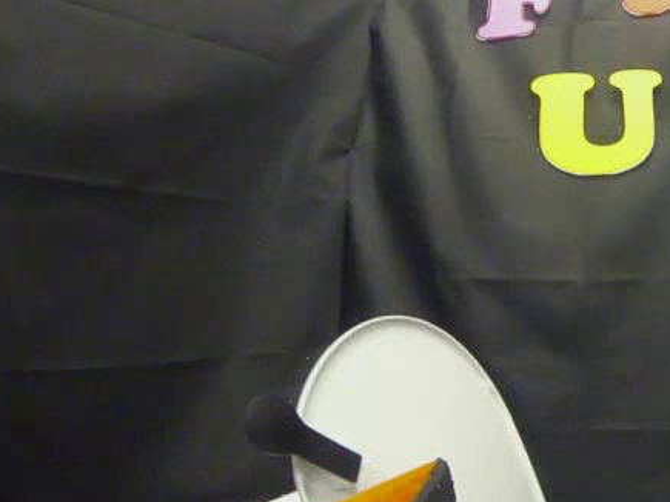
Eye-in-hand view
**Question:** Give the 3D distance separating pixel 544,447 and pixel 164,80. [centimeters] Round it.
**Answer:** The 3D distance between pixel 544,447 and pixel 164,80 comes to 126 centimeters.

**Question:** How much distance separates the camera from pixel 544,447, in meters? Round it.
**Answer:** In camera coordinates, pixel 544,447 has a depth of 1.03 meters.

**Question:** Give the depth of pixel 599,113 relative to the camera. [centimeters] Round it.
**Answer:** Pixel 599,113 has a depth from the camera of 99 centimeters.

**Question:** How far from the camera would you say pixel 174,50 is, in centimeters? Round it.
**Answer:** In this image, the depth of pixel 174,50 is roughly 100 centimeters.

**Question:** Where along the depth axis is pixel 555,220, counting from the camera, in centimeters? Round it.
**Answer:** The distance between the lens and pixel 555,220 is 104 centimeters.

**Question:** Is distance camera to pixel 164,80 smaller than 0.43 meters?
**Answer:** nope

